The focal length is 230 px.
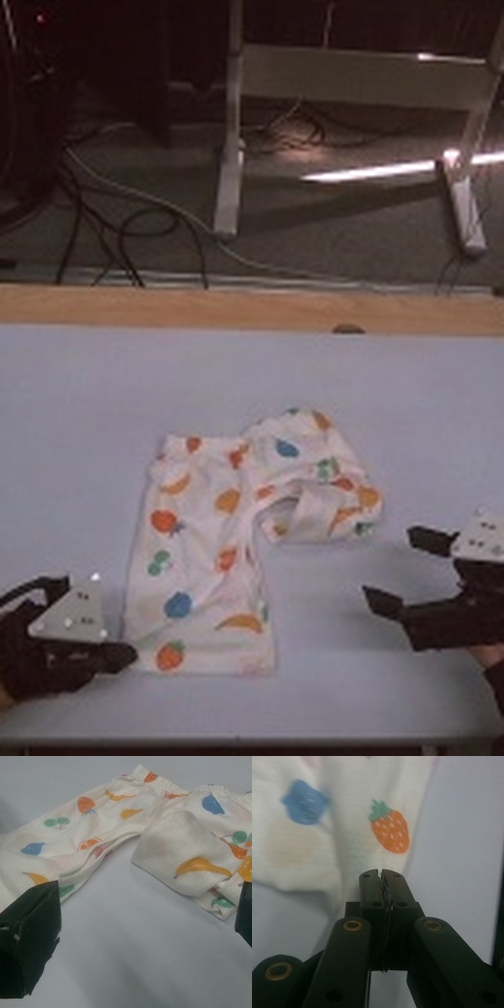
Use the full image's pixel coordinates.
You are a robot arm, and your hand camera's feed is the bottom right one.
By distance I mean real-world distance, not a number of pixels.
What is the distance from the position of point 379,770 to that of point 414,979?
11.4cm

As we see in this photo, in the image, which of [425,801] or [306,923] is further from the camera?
[425,801]

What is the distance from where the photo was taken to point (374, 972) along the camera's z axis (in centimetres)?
10.7

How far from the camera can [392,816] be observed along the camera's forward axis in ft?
0.387

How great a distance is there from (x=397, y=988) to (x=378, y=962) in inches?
1.44

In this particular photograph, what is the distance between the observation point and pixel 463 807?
148mm

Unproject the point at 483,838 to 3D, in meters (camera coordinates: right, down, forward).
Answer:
(0.063, -0.026, 0.143)

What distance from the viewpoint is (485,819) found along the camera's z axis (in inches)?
5.82

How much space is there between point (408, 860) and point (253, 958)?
0.093 meters

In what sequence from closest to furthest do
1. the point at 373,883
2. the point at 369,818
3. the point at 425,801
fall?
the point at 373,883 < the point at 369,818 < the point at 425,801

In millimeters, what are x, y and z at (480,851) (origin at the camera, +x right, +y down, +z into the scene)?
(60, -18, 139)

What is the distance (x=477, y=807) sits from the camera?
150 mm

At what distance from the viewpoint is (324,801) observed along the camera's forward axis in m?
0.134

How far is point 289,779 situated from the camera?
0.448 feet

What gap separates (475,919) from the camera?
124mm

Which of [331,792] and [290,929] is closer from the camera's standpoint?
[290,929]

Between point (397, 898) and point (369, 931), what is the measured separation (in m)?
0.020
